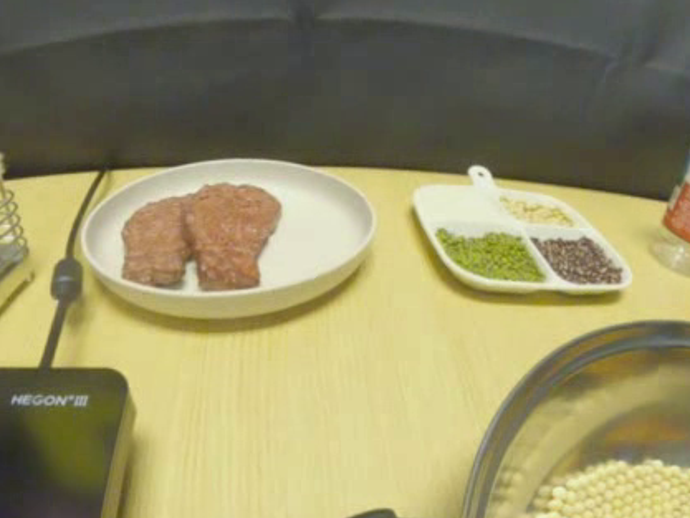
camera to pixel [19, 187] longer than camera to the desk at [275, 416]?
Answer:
Yes.
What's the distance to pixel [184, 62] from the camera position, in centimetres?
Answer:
Looks like 46.8 cm.
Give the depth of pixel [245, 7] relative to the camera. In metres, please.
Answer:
0.445 m.
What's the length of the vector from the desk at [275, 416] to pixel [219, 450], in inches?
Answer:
Roughly 1.4 in in a straight line.
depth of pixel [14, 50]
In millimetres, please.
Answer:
It's 420 mm away.
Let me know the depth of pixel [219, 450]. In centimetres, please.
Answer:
That's 22.7 cm.
